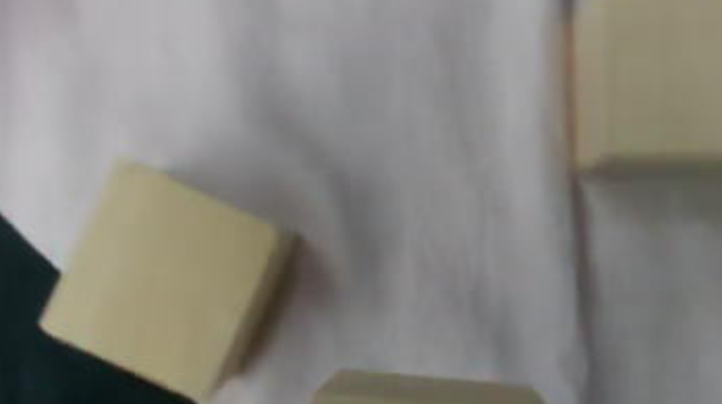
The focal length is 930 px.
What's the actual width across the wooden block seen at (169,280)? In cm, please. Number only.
6.2
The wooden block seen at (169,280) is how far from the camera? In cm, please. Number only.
30.4
